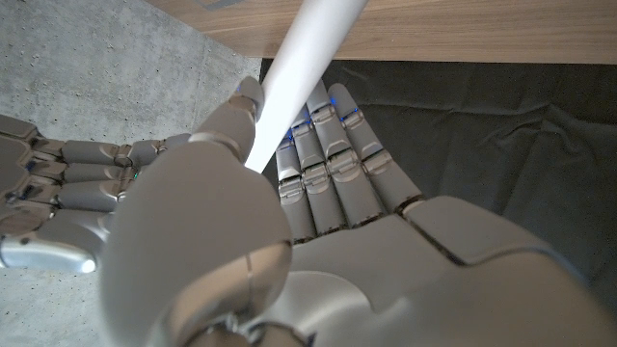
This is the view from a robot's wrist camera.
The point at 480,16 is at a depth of 27.3 cm.
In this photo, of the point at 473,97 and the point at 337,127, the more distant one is the point at 473,97.
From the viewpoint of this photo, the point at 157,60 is 64.3 cm away.
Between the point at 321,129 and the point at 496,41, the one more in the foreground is the point at 321,129.
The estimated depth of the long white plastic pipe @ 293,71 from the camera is 10.6 cm.
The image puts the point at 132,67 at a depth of 60.9 cm.
